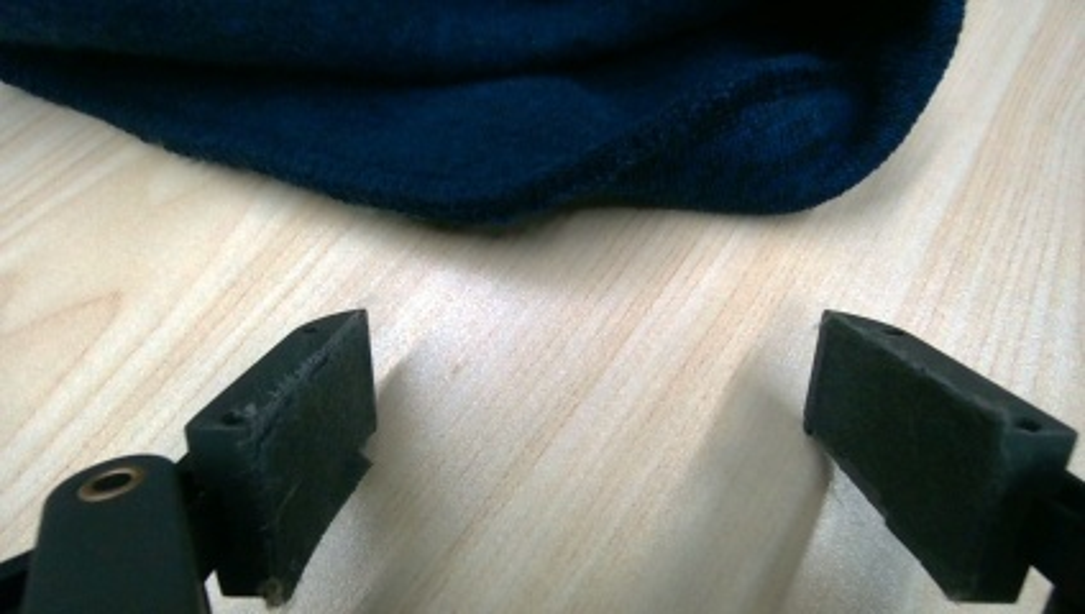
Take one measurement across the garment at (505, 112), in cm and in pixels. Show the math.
True size ≈ 18.3 cm
Endpoints: (90, 112), (919, 112)
Apparent size = 919 - 90 = 829 px
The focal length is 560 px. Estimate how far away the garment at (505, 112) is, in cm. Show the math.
Depth = focal length * true size / apparent size = 560 * 18.3 / 829 = 12.4 cm
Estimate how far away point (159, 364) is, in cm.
10.8
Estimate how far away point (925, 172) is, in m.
0.127
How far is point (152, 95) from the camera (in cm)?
12.8
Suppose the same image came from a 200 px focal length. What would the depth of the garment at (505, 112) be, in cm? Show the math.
Depth = focal length * true size / apparent size = 200 * 18.3 / 829 = 4.4 cm
